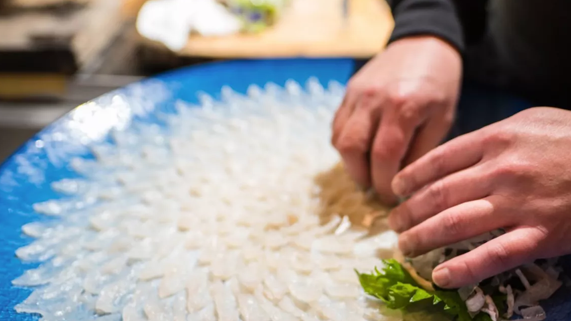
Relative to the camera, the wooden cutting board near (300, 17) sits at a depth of 0.843 meters.
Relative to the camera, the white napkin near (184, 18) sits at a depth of 0.719 meters.
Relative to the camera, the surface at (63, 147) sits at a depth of 0.436 meters.
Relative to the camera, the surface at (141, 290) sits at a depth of 0.353 meters.
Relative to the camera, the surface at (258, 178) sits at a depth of 0.439 meters.
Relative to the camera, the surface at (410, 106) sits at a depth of 0.393 meters.
